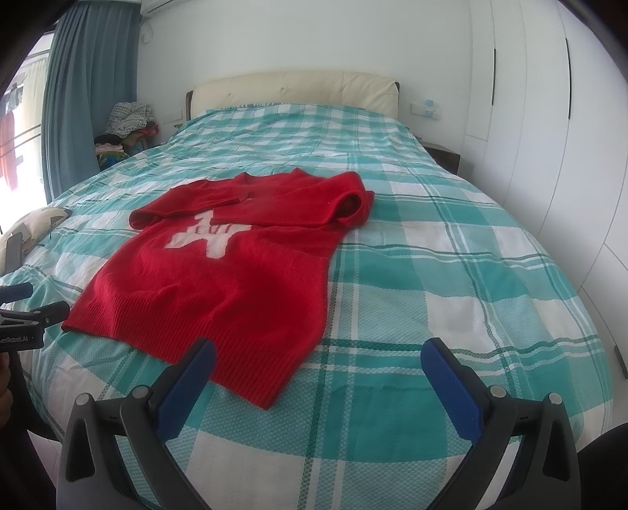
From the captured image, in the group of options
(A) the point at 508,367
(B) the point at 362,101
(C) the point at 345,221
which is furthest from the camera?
(B) the point at 362,101

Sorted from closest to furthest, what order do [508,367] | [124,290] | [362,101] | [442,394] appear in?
[442,394], [508,367], [124,290], [362,101]

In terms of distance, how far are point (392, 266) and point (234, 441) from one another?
242 millimetres

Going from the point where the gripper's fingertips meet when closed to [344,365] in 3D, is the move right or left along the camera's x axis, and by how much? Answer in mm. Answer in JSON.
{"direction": "right", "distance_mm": 20}

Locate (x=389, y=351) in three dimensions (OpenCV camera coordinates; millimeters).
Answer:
(60, 67, 184)

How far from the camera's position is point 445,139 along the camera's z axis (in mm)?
1597

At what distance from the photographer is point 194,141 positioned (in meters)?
1.233

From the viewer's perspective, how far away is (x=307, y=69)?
1.359 metres

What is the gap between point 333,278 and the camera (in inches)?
10.05

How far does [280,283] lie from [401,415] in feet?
0.532

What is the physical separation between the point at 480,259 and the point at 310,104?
1.502 metres

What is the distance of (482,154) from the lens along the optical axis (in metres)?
1.323

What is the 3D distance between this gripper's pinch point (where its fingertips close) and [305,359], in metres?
0.060

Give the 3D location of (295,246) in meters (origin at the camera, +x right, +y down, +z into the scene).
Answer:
(-0.026, -0.028, 0.295)

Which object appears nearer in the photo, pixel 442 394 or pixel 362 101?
pixel 442 394

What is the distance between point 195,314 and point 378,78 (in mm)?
1869

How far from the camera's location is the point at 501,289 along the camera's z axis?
240mm

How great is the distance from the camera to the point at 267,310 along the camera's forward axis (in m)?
0.210

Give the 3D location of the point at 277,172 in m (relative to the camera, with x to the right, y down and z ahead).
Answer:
(-0.094, -0.228, 0.532)

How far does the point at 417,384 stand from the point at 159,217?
46.8 centimetres

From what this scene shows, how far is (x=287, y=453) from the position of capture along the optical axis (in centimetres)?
12.8

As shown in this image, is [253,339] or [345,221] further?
[345,221]

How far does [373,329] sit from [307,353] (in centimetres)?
6.3

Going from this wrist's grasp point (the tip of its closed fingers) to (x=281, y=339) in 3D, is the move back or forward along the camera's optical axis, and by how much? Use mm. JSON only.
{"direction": "forward", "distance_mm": 57}

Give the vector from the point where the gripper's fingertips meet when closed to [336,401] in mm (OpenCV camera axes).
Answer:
(13, 58, 27)

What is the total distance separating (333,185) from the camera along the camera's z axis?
1.282 ft
